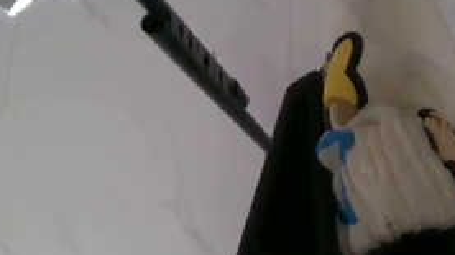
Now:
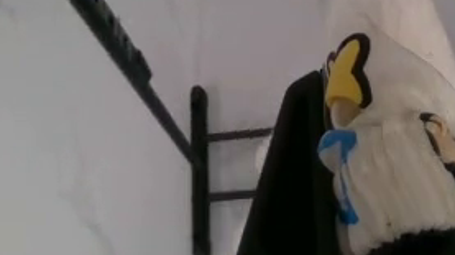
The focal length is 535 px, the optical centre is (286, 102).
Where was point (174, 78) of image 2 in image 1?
[268, 83]
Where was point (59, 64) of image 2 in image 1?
[153, 72]
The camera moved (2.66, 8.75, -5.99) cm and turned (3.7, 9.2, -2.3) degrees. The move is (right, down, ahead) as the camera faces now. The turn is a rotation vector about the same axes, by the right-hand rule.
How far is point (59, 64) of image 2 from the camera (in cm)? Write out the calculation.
Match in image 1: (153, 72)
Lens distortion: small
With the camera's turn undone = (153, 72) rotated by (-3.7, -9.2, 2.3) degrees = (58, 99)
Shift in y = 99 - 64 = 35 px
Pixels from centre = 99 - 102 = -3 px
Depth = (focal length * move down - pixels from centre * move ahead) / shift = (535 * 8.75 - (-3) * (-5.99)) / 35 = (4681.25 - 17.97) / 35 = 4663.28 / 35 = 133.2 cm
